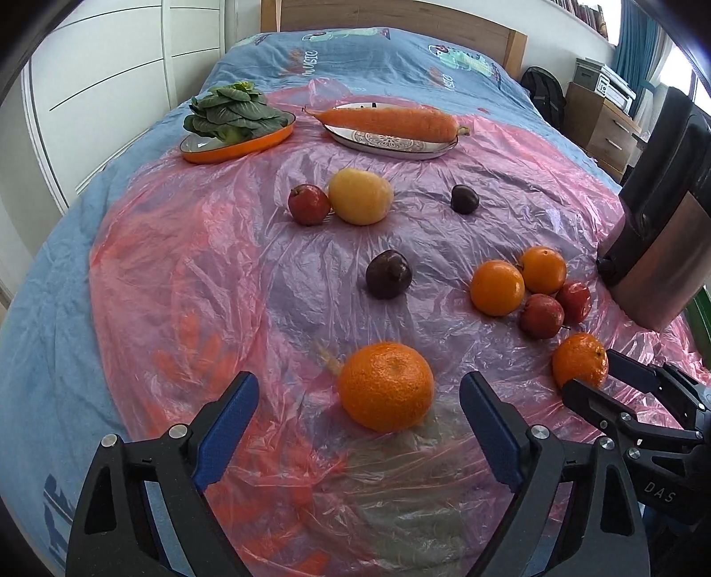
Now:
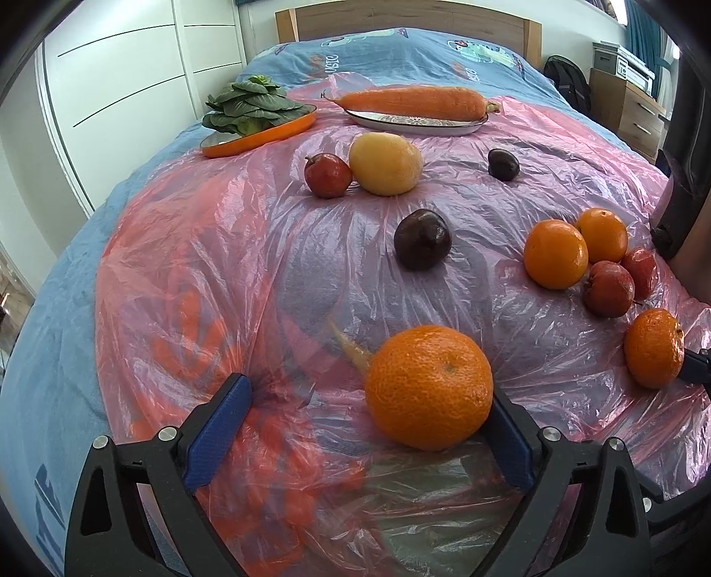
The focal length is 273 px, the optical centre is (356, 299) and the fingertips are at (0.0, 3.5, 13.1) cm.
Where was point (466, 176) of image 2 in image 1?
[430, 209]
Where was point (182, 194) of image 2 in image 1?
[174, 213]
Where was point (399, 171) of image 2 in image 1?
[372, 207]
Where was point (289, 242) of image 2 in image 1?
[278, 269]
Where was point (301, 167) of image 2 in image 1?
[284, 192]
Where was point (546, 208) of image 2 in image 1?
[497, 244]
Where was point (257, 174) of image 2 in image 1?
[242, 196]
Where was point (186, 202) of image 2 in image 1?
[180, 223]
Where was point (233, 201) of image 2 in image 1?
[224, 227]
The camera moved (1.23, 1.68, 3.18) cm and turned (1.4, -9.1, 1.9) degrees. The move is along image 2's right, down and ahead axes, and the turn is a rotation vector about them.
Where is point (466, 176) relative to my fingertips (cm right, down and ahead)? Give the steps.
Match in image 1: (430, 209)
Lens distortion: too large to triangulate
Depth ≈ 18.1 cm
Right of the camera ≈ 8.4 cm
Down from the camera ≈ -9.4 cm
Offset = (right, down, depth) - fingertips = (8.4, -9.4, 18.1) - (0.0, 3.5, 13.1) = (8.4, -12.9, 5.0) cm
Between the fingers? no
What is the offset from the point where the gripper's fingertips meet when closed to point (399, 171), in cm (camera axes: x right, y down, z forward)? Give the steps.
Match in image 1: (372, 207)
Lens distortion: too large to triangulate
Depth ≈ 16.3 cm
Right of the camera ≈ 2.8 cm
Down from the camera ≈ -8.4 cm
Offset = (right, down, depth) - fingertips = (2.8, -8.4, 16.3) - (0.0, 3.5, 13.1) = (2.8, -11.9, 3.2) cm
Between the fingers? no
